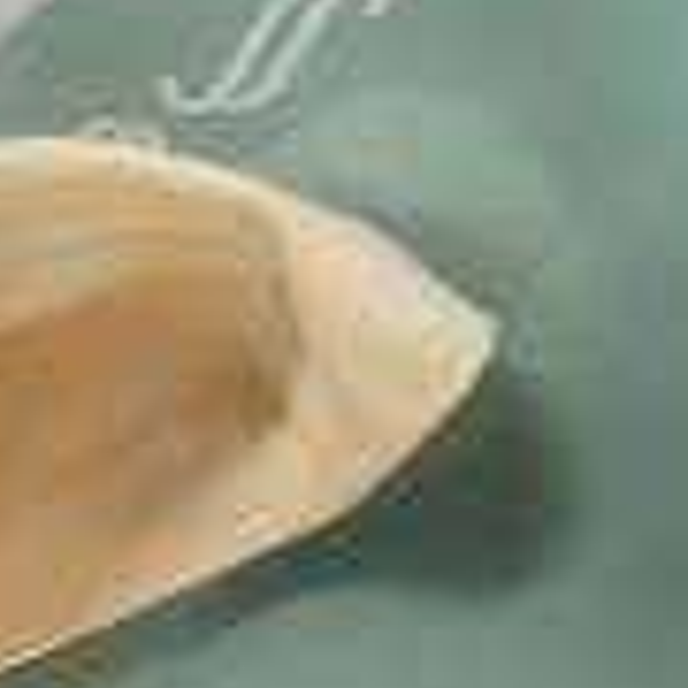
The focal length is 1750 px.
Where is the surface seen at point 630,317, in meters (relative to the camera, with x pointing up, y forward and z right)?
(0.003, 0.193, 0.031)

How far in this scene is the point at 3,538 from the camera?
0.244m

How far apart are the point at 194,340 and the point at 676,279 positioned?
61 mm

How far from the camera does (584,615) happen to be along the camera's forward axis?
0.200 meters

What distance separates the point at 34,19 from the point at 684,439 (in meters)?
0.096

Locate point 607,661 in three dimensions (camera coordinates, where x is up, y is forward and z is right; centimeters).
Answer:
(-3.7, 20.0, 3.1)

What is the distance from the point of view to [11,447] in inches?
9.35

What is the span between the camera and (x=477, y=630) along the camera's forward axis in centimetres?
20.9

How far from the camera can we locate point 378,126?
8.04 inches

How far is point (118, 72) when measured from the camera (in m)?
0.221

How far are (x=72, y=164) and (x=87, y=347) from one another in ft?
0.088

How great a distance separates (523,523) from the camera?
0.667 feet

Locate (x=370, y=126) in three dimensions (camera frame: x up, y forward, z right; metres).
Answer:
(0.024, 0.205, 0.003)

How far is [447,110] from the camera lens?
200 millimetres

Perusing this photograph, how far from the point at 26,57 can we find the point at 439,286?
0.064m

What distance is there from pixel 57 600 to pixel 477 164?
88mm

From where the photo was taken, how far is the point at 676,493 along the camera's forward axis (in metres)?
0.193

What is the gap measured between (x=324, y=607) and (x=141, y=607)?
28mm
